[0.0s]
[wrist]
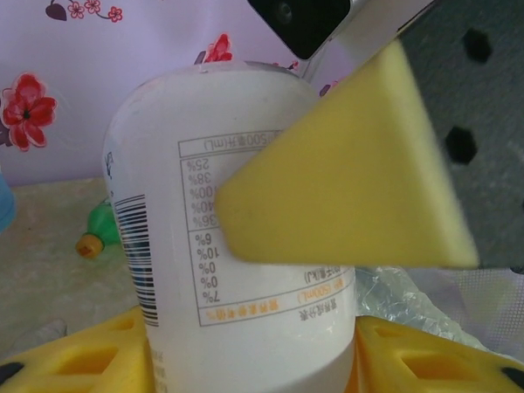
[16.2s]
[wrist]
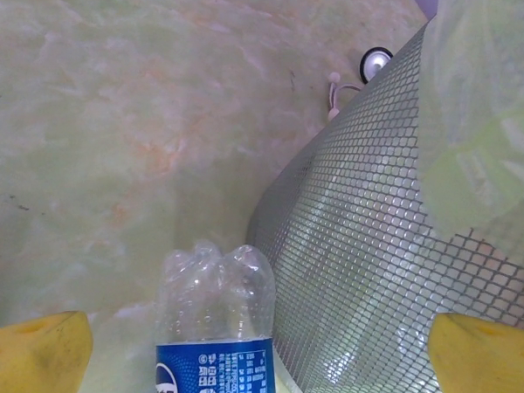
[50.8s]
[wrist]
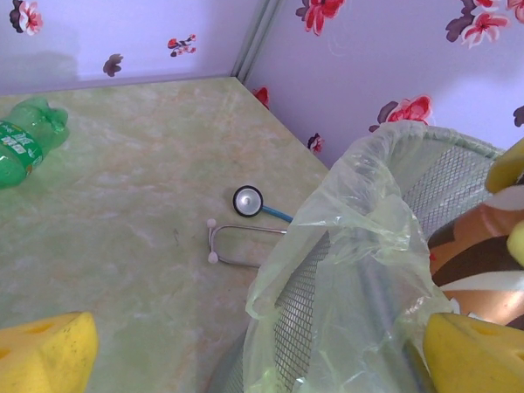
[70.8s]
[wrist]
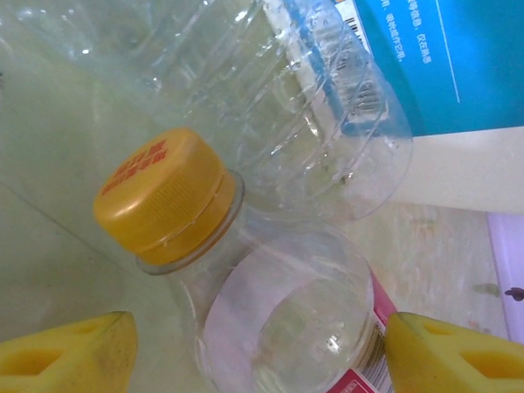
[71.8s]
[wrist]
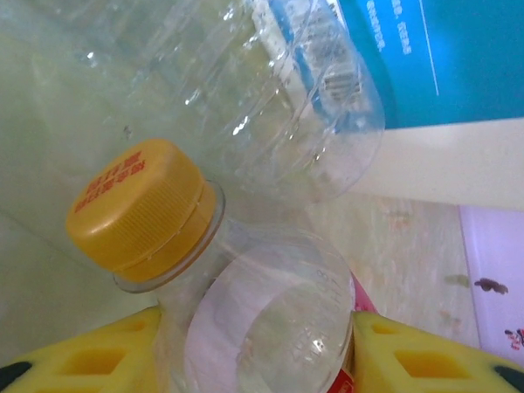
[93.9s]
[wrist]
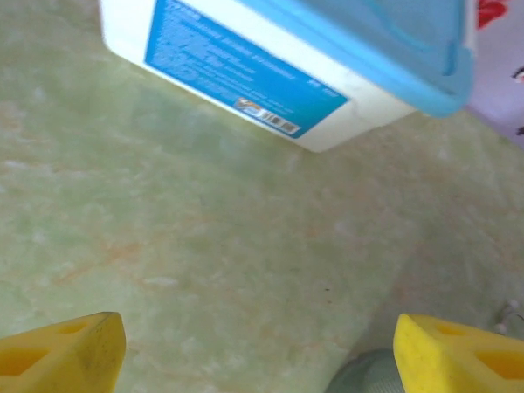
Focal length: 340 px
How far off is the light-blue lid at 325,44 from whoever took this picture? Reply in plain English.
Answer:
I'd estimate 9.1 in.
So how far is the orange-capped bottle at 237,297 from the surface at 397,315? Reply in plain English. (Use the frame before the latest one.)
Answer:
Best guess: 9.9 in.
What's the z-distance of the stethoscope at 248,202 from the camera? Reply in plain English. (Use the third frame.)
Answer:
About 19.5 in.
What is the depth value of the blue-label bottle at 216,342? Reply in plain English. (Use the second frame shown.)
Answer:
About 5.8 in from the camera.
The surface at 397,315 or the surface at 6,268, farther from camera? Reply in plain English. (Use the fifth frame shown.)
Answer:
I think the surface at 397,315.
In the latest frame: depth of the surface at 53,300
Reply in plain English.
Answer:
Around 10.7 in.
